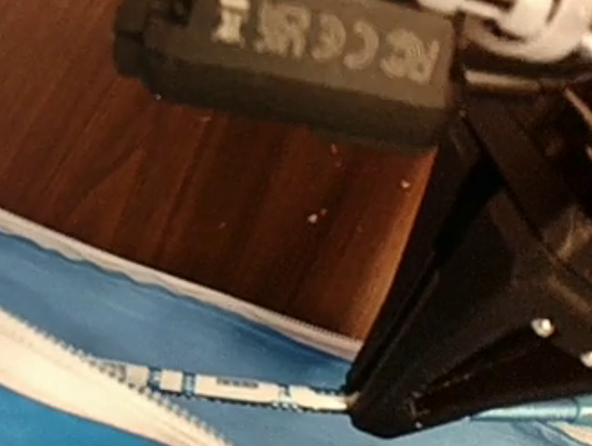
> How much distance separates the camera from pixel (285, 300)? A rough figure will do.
About 10 inches
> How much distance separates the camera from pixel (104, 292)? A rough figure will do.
About 10 inches
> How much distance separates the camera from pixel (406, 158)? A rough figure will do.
About 11 inches
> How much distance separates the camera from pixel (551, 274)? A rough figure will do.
About 4 inches
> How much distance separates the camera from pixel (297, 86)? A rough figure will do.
About 3 inches
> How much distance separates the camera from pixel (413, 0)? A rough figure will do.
About 3 inches
